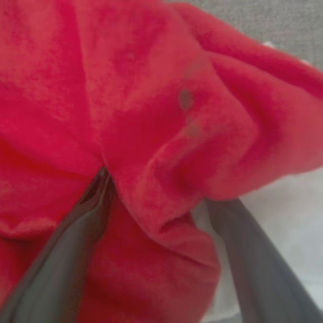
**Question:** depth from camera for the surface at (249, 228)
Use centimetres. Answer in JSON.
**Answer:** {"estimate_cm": 7.0}

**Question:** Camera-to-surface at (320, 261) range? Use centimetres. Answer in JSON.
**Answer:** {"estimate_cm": 8.6}

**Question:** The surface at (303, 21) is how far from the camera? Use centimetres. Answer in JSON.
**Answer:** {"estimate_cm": 8.0}

